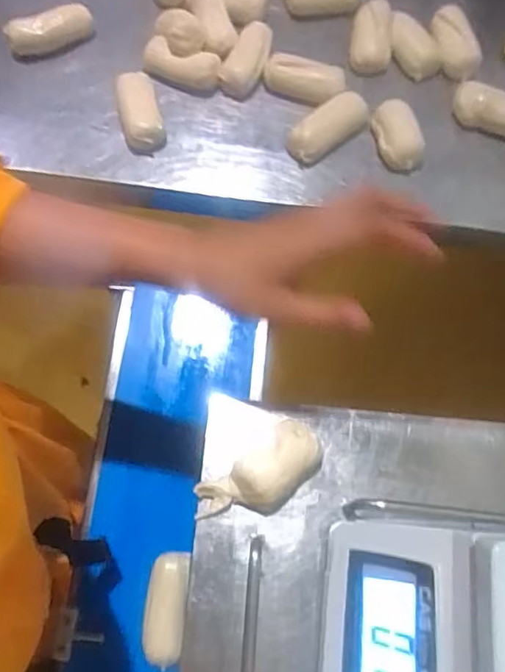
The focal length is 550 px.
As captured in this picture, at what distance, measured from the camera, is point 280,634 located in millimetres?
382

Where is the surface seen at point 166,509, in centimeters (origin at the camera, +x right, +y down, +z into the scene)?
(-9.5, 19.0, 60.0)

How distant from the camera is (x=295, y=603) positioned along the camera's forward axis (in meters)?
0.389

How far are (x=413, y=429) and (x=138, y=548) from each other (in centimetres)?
34.5

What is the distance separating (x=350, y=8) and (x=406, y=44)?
8.7cm

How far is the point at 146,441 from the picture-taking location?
60.6cm

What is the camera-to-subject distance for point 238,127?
24.89 inches

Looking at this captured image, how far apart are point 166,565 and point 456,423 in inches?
12.48

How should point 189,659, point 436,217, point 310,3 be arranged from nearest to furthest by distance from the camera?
point 189,659
point 436,217
point 310,3

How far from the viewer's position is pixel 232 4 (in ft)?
2.268

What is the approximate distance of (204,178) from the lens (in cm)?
61.2

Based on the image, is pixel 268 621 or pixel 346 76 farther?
pixel 346 76

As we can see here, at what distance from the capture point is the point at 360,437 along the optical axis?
16.15 inches

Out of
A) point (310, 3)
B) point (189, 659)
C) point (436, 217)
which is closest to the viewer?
point (189, 659)

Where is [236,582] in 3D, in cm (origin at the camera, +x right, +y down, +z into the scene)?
(-1.2, 17.9, 39.8)

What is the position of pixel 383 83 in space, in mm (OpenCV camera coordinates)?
(151, -293, 649)

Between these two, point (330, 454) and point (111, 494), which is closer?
point (330, 454)

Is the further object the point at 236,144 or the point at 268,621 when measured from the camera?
the point at 236,144

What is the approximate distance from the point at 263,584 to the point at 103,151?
1.609ft

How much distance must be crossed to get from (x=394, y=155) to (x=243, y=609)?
0.469 metres

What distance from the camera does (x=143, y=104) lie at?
61.7 cm

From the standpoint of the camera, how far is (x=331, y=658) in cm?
36.9

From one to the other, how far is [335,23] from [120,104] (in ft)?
0.936
